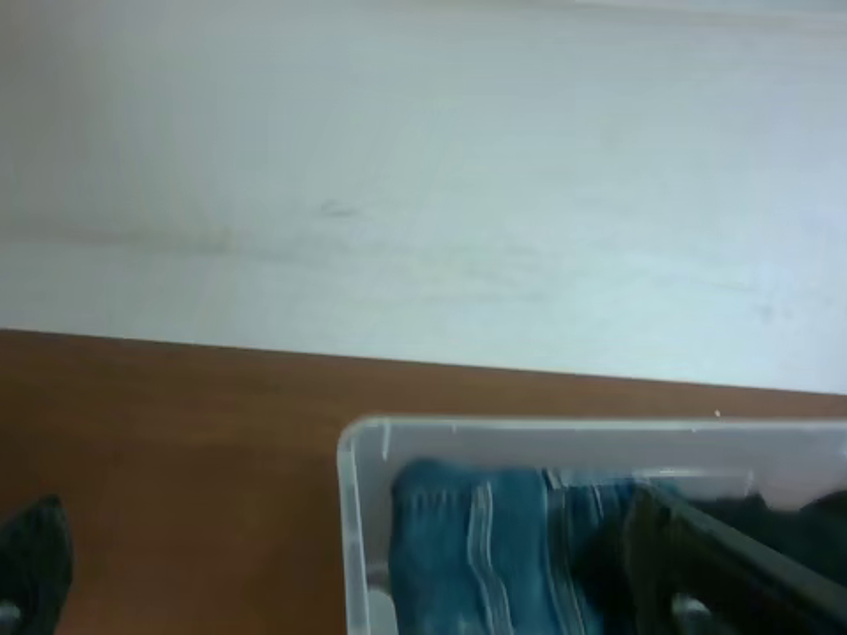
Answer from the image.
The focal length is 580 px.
**Gripper-to-blue garment at column 493, row 526 alignment offset, please.**
3.3 inches right, 7.2 inches down.

**How far forward is the blue garment at column 493, row 526, measured from the fingertips along where the gripper points?**
6.9 inches.

